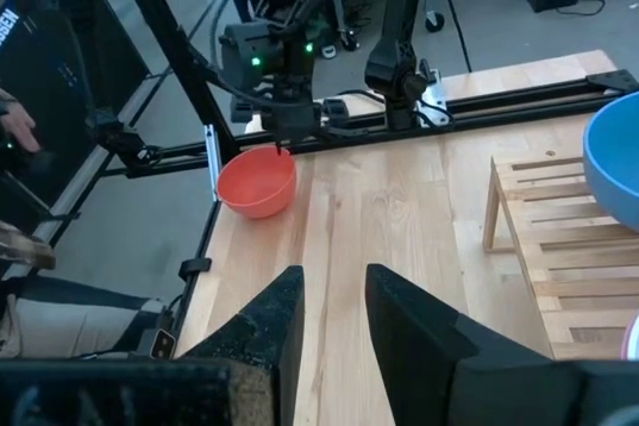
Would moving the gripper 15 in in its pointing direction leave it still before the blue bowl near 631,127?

No

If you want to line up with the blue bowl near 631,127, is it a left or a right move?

Right

